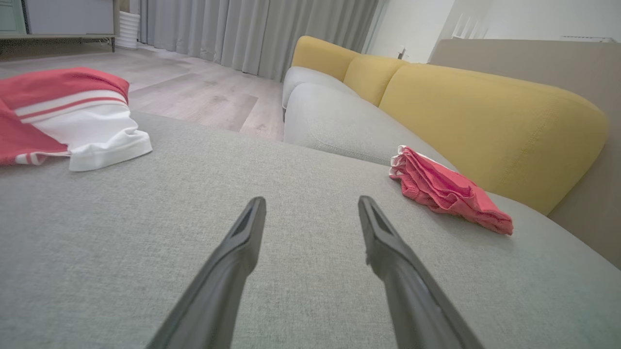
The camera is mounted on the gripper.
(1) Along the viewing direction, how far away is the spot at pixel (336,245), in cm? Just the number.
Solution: 23.6
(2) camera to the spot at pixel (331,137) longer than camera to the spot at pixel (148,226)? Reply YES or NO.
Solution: YES.
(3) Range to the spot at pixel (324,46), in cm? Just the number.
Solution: 259.3
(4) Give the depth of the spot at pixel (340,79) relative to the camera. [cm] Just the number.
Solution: 271.0
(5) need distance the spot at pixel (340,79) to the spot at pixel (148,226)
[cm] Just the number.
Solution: 285.1
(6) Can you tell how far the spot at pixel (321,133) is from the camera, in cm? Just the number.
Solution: 70.2
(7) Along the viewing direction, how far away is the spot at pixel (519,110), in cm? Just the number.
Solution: 70.2
